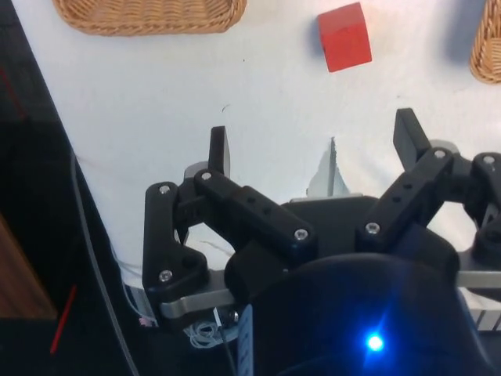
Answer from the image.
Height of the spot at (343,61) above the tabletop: 5 cm.
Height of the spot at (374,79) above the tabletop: 0 cm.
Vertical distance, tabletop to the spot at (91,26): 7 cm.
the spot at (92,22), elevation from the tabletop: 6 cm.
